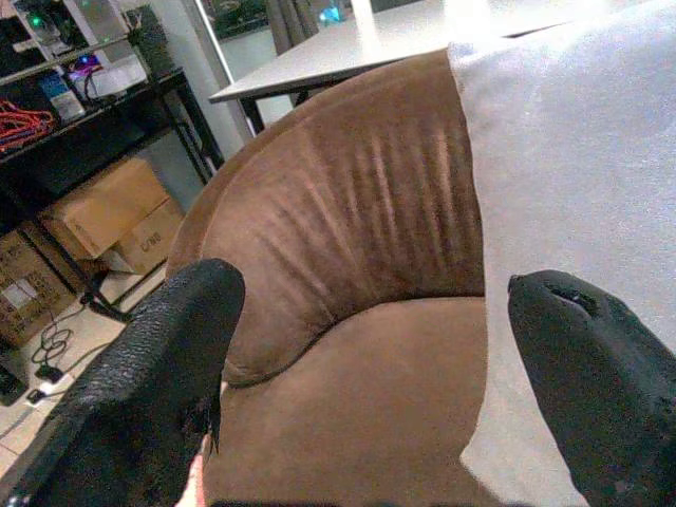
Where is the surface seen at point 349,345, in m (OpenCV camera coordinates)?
(0.012, 0.150, 0.707)

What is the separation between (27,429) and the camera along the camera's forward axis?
1327 mm

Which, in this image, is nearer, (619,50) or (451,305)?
(619,50)

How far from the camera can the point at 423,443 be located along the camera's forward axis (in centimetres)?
53.1

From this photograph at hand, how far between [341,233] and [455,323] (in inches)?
9.11

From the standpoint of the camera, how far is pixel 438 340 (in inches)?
25.76

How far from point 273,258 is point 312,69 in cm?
47.2

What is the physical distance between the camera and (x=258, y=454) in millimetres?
598

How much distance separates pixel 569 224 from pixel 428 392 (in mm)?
399

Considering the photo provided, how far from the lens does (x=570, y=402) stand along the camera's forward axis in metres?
0.077

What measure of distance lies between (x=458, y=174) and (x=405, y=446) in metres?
0.385

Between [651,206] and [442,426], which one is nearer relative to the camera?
[651,206]

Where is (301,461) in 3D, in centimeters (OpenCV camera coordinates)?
(-5.3, 27.3, 56.9)

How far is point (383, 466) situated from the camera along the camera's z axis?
526mm

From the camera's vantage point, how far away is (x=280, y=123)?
2.432 ft

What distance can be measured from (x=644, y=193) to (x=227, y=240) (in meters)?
0.551

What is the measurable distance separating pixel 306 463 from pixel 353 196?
396 mm

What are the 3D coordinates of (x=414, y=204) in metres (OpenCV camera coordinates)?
(0.114, -0.078, 0.675)

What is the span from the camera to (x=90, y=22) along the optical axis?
5.253 ft

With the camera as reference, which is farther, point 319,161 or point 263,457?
point 319,161

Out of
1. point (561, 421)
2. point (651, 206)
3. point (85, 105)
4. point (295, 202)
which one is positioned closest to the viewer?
point (561, 421)

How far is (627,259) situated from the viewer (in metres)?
0.211

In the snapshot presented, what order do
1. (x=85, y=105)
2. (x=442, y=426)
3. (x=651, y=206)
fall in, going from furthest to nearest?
1. (x=85, y=105)
2. (x=442, y=426)
3. (x=651, y=206)
